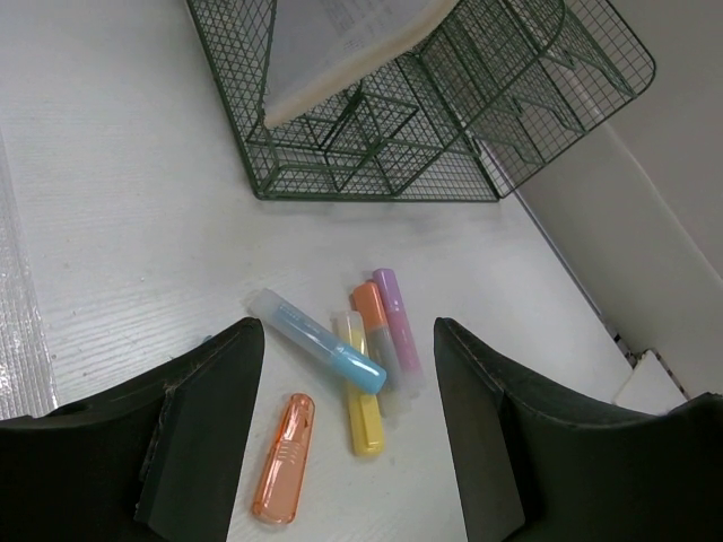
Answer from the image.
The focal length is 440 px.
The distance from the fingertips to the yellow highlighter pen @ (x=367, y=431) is twenty-one centimetres.
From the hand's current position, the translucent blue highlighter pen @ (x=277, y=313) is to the left.
